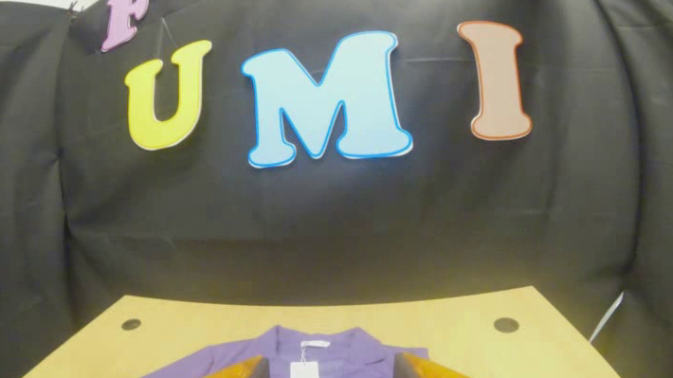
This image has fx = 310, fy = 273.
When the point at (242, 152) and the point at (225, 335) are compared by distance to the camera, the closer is the point at (225, 335).
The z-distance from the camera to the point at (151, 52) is 62.7 cm.
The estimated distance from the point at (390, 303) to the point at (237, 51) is 72.0 cm.
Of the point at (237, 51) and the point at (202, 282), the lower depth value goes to the point at (237, 51).
